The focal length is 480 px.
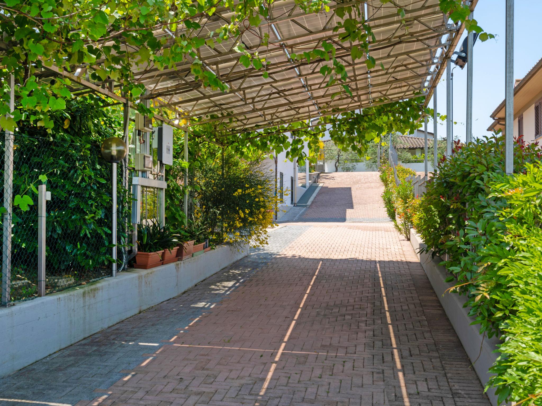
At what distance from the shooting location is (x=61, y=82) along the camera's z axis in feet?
17.5

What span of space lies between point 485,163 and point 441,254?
101 inches

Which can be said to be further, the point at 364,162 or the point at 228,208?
the point at 364,162

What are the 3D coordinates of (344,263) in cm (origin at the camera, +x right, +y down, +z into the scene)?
(164, 135, 1069)

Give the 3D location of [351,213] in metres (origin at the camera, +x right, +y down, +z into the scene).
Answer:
(4.51, 0.59, 26.84)

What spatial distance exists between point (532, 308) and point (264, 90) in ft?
27.5

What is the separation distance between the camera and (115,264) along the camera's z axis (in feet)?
20.7

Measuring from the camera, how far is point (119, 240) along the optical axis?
672cm

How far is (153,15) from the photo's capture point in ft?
15.7

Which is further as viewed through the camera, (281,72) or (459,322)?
(281,72)

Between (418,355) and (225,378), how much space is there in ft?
6.30

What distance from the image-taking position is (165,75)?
293 inches

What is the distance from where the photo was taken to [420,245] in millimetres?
10484

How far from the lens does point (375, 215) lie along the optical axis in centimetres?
2572

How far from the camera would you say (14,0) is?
3588 mm

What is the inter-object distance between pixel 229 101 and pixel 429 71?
14.4 ft

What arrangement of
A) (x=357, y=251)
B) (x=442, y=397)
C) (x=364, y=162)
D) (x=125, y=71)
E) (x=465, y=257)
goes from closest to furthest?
(x=442, y=397), (x=465, y=257), (x=125, y=71), (x=357, y=251), (x=364, y=162)

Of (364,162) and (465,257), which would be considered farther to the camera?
(364,162)

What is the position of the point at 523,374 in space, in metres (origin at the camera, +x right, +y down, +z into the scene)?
(1.22, 0.83, 2.31)

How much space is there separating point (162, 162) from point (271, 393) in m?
5.40

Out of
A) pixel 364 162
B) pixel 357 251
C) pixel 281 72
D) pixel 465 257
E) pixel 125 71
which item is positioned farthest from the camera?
pixel 364 162

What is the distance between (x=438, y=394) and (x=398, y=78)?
8.64 m

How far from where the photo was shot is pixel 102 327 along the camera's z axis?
224 inches
